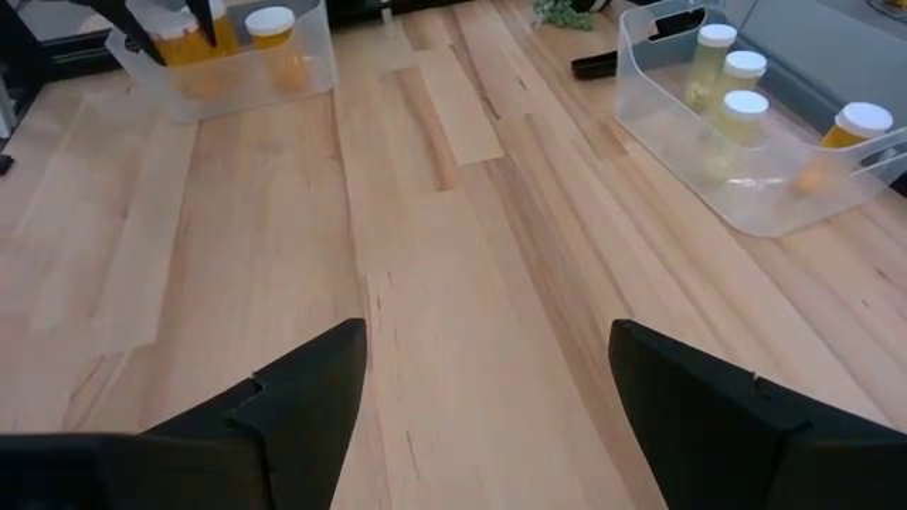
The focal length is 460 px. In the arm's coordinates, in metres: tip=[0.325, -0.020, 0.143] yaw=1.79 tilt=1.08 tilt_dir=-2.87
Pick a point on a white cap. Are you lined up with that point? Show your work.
White cap: at (865, 119)
Where the gripper would land if lowered vertically: (502, 502)
Gap right in the image ≈ 0.236 m
Gap up in the image ≈ 0.190 m
Image right, in the arm's axes = (cos(yaw), sin(yaw)) = (cos(1.79), sin(1.79)) = (-0.217, 0.976)
Image up, in the arm's axes = (-sin(yaw), cos(yaw)) = (-0.976, -0.217)
Move = gap right × image right + gap up × image up = 0.236 × (-0.217, 0.976) + 0.190 × (-0.976, -0.217) = (-0.237, 0.189) m
New position = tip + move = (0.325, -0.020) + (-0.237, 0.189) = (0.088, 0.169) m
Distance to move = √((-0.237)² + 0.189²) = 0.303 m
Lined up (within 0.02 m)? 0.303 ≥ 0.02, so no
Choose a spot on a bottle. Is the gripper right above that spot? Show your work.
Bottle: at (744, 105)
Where the gripper would land if lowered vertically: (502, 502)
Gap right in the image ≈ 0.175 m
Gap up in the image ≈ 0.215 m
Image right, in the arm's axes = (cos(yaw), sin(yaw)) = (cos(1.79), sin(1.79)) = (-0.217, 0.976)
Image up, in the arm's axes = (-sin(yaw), cos(yaw)) = (-0.976, -0.217)
Move = gap right × image right + gap up × image up = 0.175 × (-0.217, 0.976) + 0.215 × (-0.976, -0.217) = (-0.248, 0.124) m
New position = tip + move = (0.325, -0.020) + (-0.248, 0.124) = (0.077, 0.104) m
Distance to move = √((-0.248)² + 0.124²) = 0.277 m
Lined up (within 0.02 m)? 0.277 ≥ 0.02, so no
